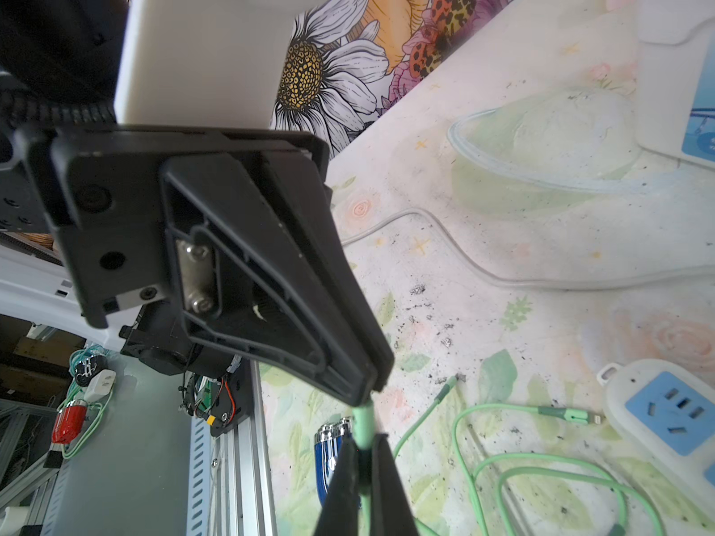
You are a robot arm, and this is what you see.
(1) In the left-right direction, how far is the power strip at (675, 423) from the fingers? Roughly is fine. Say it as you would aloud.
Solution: right: eighteen centimetres
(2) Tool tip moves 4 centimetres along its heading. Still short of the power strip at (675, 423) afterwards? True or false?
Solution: true
